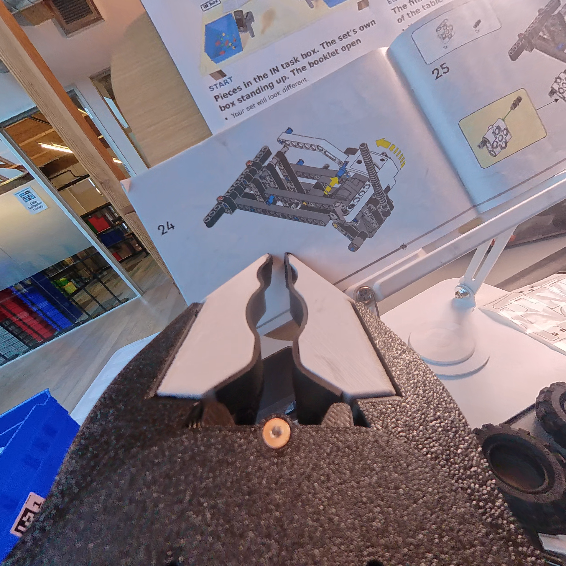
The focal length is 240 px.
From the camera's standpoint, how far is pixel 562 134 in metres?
0.145

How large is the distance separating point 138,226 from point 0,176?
8.517ft

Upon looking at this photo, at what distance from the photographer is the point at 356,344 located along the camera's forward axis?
78 mm

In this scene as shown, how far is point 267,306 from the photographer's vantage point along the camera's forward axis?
0.149m

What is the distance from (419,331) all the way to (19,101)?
4154 millimetres

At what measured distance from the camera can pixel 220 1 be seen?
5.83 inches

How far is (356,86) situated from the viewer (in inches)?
5.73

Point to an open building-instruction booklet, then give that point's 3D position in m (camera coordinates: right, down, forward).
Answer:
(306,214), at (0.014, -0.042, 0.146)

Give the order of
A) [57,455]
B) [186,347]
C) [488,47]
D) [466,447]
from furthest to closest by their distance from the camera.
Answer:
1. [57,455]
2. [488,47]
3. [186,347]
4. [466,447]

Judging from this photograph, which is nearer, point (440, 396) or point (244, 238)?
point (440, 396)

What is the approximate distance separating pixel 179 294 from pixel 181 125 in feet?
9.970

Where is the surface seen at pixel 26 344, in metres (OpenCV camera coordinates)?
(-3.926, 0.937, 3.637)

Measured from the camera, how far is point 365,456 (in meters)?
0.049

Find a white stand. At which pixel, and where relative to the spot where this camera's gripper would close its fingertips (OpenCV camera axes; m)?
[429,260], offset (0.087, 0.001, -0.011)

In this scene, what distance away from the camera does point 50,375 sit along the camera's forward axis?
253.4cm

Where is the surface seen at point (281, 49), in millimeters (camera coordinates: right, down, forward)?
(-1, -148, 150)

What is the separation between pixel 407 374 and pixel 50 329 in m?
5.259

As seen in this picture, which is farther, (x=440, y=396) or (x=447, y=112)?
(x=447, y=112)

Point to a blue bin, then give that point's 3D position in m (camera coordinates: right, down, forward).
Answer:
(30, 459), at (-0.318, 0.222, 0.299)

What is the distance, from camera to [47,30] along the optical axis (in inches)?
93.78
